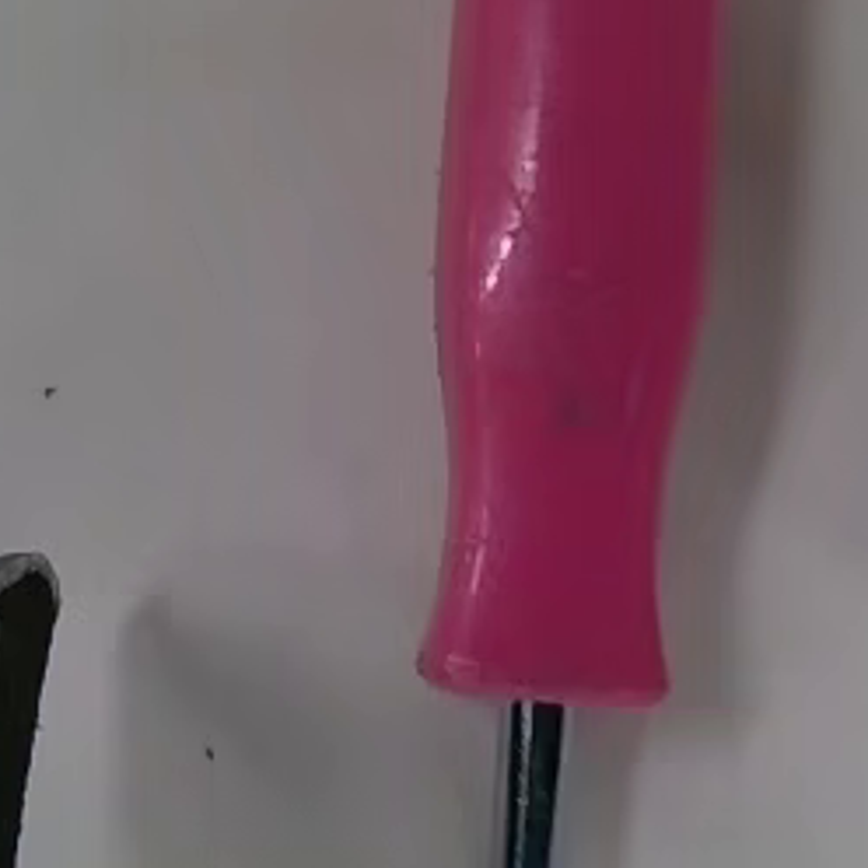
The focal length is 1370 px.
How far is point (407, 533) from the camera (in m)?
0.113
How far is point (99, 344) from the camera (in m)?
0.115
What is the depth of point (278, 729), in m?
0.111
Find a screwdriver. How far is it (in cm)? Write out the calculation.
Position in the image: (579, 124)
Opposite edges: (450, 472), (663, 486)
Span in pixels = √((663 - 450)² + (486 - 472)²) = 213 px
Physical span ≈ 1.6 cm
Depth = focal length · physical span / span in pixels = 1370 · 1.6 / 213 = 10.3 cm
